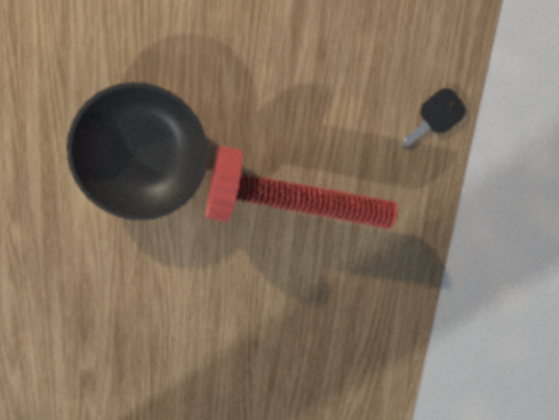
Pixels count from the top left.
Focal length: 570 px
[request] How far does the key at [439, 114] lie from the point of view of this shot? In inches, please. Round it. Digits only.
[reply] 16
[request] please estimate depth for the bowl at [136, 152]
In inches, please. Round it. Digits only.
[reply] 15
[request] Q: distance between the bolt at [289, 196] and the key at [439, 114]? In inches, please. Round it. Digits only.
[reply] 5
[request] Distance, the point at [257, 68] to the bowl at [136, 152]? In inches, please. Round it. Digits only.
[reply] 4
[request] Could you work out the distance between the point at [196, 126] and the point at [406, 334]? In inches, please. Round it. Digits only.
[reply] 9
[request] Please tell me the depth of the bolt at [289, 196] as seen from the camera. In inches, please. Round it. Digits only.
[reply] 15
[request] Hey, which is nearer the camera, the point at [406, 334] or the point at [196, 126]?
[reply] point at [196, 126]
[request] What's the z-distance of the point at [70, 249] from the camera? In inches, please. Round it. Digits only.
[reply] 16
